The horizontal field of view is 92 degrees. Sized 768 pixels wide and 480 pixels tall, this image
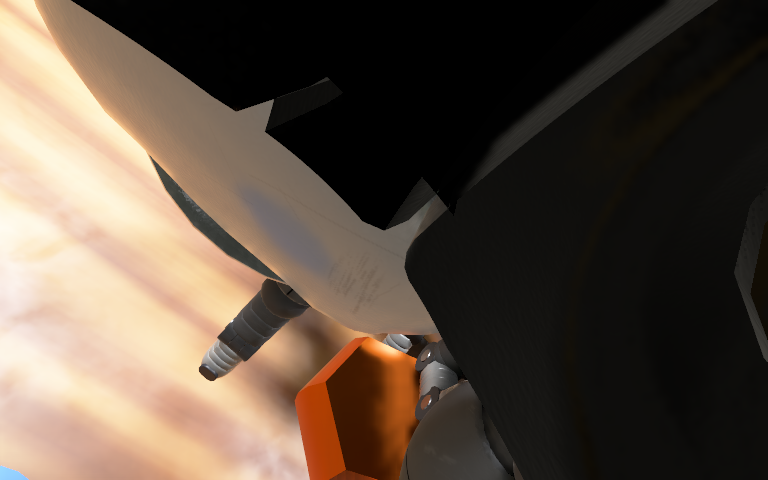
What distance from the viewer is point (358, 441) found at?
0.479ft

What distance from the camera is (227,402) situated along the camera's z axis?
24.2cm

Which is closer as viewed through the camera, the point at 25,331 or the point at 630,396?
the point at 630,396

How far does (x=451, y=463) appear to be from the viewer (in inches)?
3.51

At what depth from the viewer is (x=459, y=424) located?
90 millimetres

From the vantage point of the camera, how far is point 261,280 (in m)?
0.302

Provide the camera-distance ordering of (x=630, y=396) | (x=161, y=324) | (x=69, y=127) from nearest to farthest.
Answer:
(x=630, y=396) → (x=161, y=324) → (x=69, y=127)

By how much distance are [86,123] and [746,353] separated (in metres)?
0.376

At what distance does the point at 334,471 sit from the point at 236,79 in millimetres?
155

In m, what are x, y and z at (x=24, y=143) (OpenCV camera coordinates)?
(-0.244, -0.065, 0.253)

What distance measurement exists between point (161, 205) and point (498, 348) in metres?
0.320

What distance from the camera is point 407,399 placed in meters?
0.170

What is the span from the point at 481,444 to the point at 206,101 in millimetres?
89

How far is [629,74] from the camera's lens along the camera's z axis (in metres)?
0.037

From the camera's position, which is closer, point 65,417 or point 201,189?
point 201,189

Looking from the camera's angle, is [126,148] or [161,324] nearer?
[161,324]

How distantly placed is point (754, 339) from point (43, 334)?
0.285 meters

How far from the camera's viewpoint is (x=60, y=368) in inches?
8.03

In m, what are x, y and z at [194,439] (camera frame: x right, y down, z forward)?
(-0.113, 0.119, 0.222)

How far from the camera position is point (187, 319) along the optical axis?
255 millimetres

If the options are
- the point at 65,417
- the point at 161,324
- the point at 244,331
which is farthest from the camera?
the point at 161,324

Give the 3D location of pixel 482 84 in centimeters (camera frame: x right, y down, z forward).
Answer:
(0.8, -1.2, 2.9)

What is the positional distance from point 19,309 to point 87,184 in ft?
0.315
